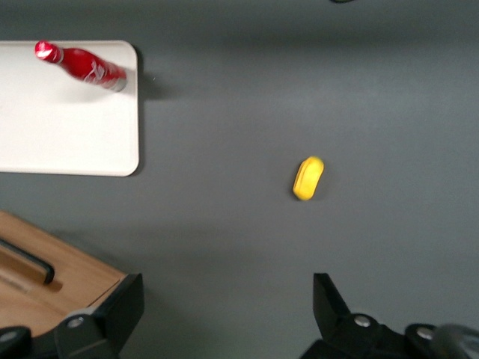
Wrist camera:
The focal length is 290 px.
How do I reposition the tool tip sideways and up or down so it's aimed at the bottle? (Unit: centimeters) Roughly is fine.
24 centimetres to the left, 19 centimetres up

The bottle: how far in front of the fingers, along the direction the hand points? (Unit: centimeters) Roughly is fine.
32 centimetres

